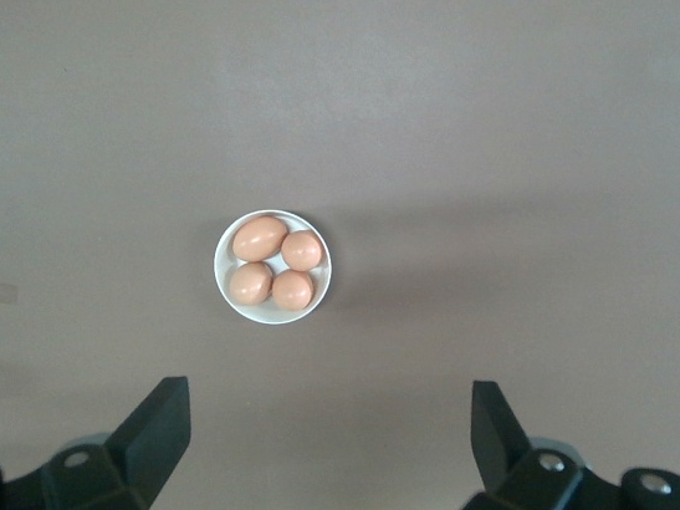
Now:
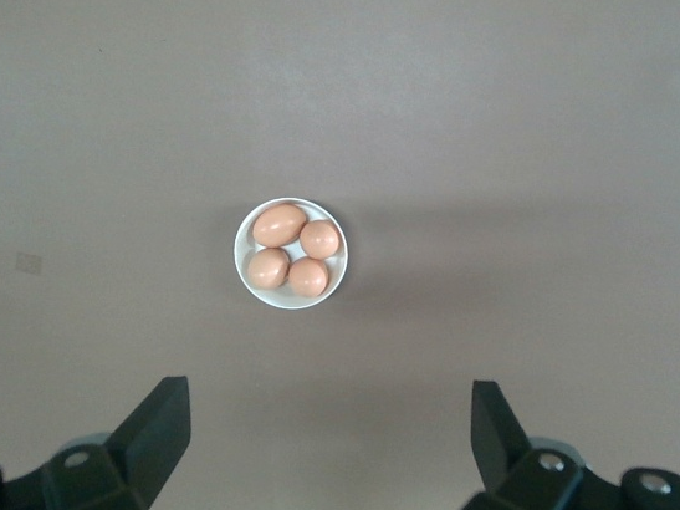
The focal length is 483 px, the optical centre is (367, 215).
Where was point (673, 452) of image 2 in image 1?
[677, 445]
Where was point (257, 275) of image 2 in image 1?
[240, 291]
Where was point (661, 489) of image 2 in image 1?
on the gripper
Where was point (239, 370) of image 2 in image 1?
[228, 389]
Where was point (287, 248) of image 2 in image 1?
[269, 261]
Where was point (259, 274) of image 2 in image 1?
[241, 290]
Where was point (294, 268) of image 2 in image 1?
[277, 281]
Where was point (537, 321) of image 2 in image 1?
[530, 320]
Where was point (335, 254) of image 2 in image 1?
[318, 265]
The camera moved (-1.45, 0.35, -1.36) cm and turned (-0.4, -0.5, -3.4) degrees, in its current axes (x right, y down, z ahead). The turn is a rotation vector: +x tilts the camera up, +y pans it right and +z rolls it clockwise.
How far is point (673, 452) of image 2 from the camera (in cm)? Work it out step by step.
Match in image 1: (677, 445)
Lens distortion: small
Corrected for the turn = (677, 445) rotated by (0.4, 0.5, 3.4) degrees = (668, 460)
Shift in y = 460 − 452 = 8 px, too small to triangulate
Depth by eye ≈ 56.6 cm
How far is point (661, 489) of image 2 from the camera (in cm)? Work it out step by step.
Match in image 1: it moves with the camera, so can't triangulate
Depth by eye ≈ 9.3 cm
